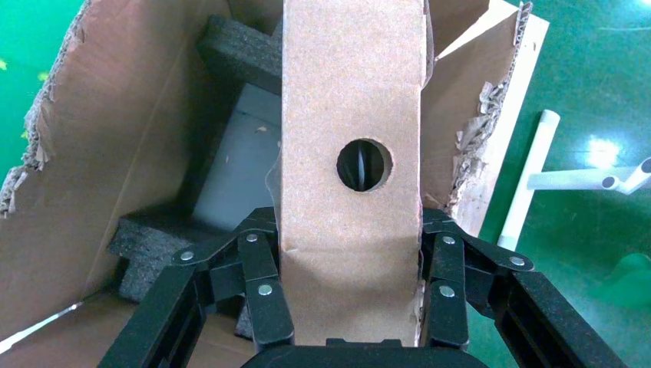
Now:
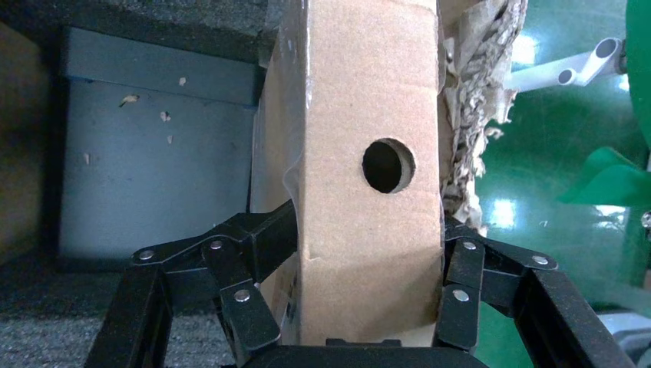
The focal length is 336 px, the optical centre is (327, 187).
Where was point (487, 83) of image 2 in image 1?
[474, 156]
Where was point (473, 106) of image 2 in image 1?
[464, 166]
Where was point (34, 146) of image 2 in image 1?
[201, 146]
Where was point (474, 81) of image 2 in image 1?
[468, 155]
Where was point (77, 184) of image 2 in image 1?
[216, 174]
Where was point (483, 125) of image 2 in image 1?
[467, 177]
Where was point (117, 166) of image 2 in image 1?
[243, 169]
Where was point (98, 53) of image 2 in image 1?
[255, 98]
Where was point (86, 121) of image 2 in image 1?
[233, 137]
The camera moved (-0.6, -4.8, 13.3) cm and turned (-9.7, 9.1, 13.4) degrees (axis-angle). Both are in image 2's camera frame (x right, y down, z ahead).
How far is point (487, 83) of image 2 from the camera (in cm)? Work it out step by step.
In image 1: (474, 156)
Lens distortion: small
Corrected for the turn = (474, 156) rotated by (9.7, -9.1, -13.4) degrees = (401, 74)
Parallax in x = 401 − 487 = -86 px
Pixels from centre = 401 − 327 = 74 px
Depth = (focal length × move right − pixels from centre × move ahead) / parallax = (336 × (-0.6) − 74 × 13.3) / (-86) = (-201.6 − 984.2) / (-86) = -1185.8 / (-86) = 13.8 cm
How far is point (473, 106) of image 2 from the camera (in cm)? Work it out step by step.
In image 1: (464, 166)
Lens distortion: small
Corrected for the turn = (464, 166) rotated by (9.7, -9.1, -13.4) degrees = (394, 86)
Parallax in x = 394 − 473 = -79 px
Pixels from centre = 394 − 327 = 67 px
Depth = (focal length × move right − pixels from centre × move ahead) / parallax = (336 × (-0.6) − 67 × 13.3) / (-79) = (-201.6 − 891.1) / (-79) = -1092.7 / (-79) = 13.8 cm
